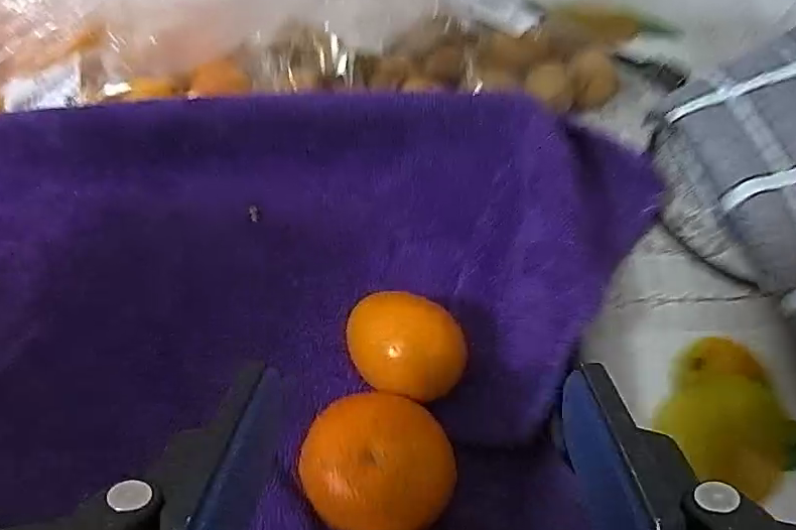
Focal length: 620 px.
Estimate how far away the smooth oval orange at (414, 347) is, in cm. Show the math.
Physical size: about 3.7 cm
Edges: (346, 329), (467, 361)
Size in the image = sqrt((467 - 346)^2 + (361 - 329)^2) = 125 px
Distance = focal length * physical size / size in the image = 620 * 3.7 / 125 = 18.4 cm
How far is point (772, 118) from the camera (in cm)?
20.8
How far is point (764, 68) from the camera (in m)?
0.220
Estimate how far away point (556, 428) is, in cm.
16.2
